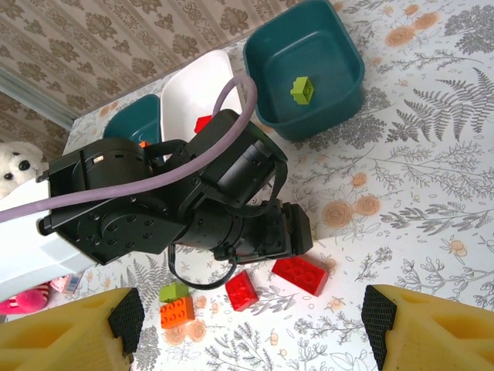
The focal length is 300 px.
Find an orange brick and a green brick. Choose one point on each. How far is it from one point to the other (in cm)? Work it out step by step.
Orange brick: pixel (177, 313), depth ≈ 43.2 cm
Green brick: pixel (302, 90), depth ≈ 47.4 cm
Difference across the image ≈ 38.2 cm
Depth difference = 47.4 - 43.2 = 4.2 cm
Total distance = √(difference across the image² + depth difference²) = √(38.2² + 4.2²) = 38.4 cm
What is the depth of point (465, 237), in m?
0.322
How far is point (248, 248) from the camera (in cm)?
31.0
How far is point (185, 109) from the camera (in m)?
0.635
